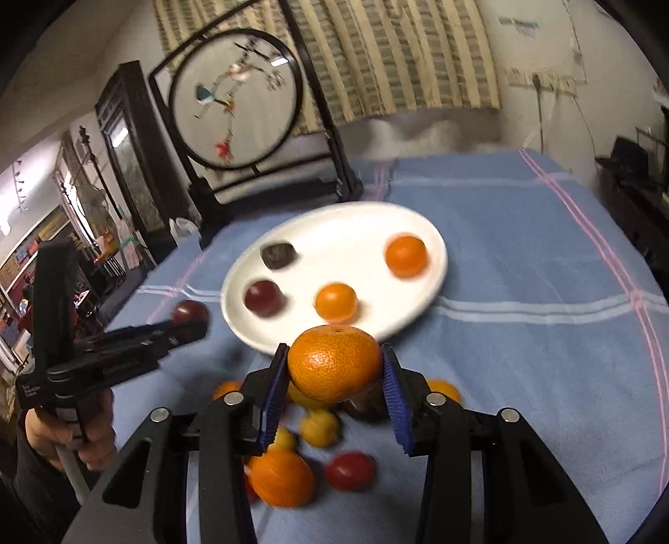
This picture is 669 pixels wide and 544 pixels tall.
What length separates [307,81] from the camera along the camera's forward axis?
0.315 m

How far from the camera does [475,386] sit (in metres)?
0.159

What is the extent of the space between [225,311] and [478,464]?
0.866 feet

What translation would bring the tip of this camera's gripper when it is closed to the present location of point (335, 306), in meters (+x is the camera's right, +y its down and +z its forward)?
(-0.001, -0.017, 0.097)

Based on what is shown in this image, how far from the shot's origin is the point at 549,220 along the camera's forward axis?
10.06 inches

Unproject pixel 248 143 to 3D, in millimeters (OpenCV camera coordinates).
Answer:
(-165, -266, 413)

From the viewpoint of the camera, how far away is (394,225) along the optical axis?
1.057 feet

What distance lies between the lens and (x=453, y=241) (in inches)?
11.46

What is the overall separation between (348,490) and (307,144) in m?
1.182

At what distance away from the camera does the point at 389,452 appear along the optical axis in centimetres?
14.4

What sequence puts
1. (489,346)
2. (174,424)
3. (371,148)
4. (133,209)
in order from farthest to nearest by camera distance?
(133,209) > (371,148) > (489,346) > (174,424)

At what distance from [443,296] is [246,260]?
25.2 cm

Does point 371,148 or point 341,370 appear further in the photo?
point 371,148

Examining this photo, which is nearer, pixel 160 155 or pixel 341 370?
pixel 341 370

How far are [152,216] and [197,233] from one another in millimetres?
1243

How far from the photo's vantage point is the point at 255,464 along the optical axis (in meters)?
0.128

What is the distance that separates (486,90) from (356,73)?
1.613 ft

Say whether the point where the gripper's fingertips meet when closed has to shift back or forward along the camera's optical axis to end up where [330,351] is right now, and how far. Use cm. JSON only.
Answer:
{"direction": "back", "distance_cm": 2.7}

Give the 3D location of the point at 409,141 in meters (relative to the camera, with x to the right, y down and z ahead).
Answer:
(0.306, -0.594, 0.924)

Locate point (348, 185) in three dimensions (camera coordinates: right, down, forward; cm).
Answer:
(2.3, -17.3, 42.6)

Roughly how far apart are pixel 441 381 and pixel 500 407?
0.055 m

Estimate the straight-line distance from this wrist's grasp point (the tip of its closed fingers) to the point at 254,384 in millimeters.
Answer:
53

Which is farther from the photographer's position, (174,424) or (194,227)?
(194,227)

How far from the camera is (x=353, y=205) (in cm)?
36.4

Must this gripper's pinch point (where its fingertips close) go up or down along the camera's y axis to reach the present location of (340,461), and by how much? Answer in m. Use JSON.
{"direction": "down", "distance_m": 0.071}

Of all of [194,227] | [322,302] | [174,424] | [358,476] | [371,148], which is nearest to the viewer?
[174,424]

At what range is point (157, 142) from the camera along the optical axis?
114.5 centimetres
